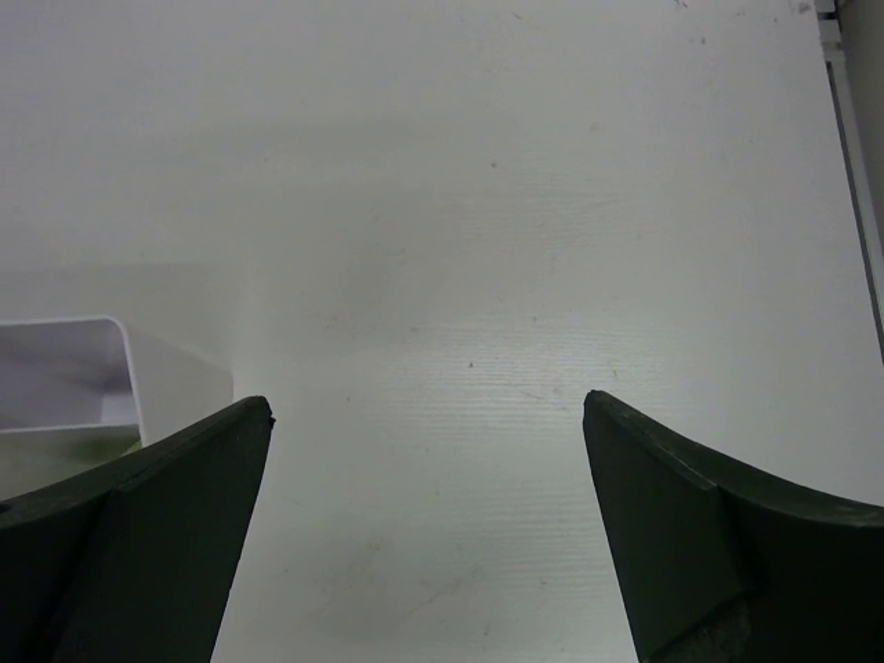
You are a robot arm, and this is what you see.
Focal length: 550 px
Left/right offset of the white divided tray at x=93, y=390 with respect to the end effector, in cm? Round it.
left 23 cm
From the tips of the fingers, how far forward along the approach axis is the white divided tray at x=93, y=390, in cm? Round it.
13 cm
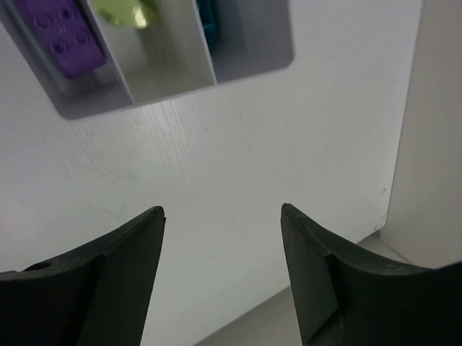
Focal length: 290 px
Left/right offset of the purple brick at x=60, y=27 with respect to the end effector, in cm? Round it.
left 11 cm
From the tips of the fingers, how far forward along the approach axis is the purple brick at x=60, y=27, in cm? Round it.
12 cm
